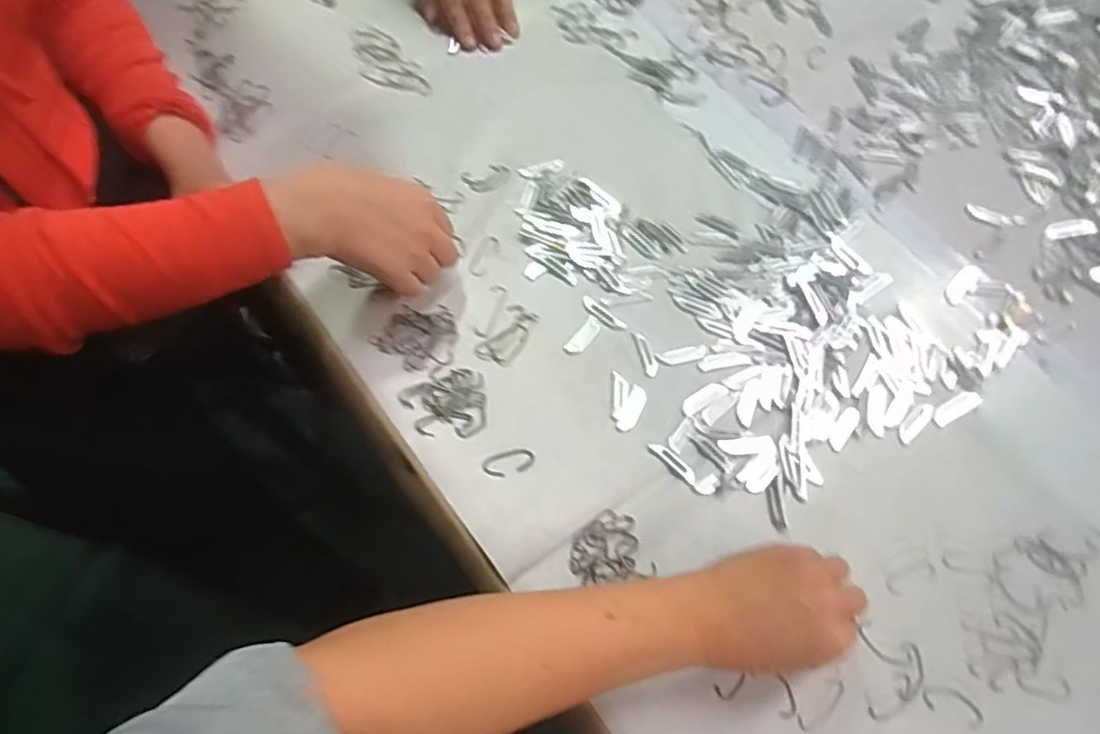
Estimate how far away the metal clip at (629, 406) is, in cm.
49.3
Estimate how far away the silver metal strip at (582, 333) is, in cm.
51.3
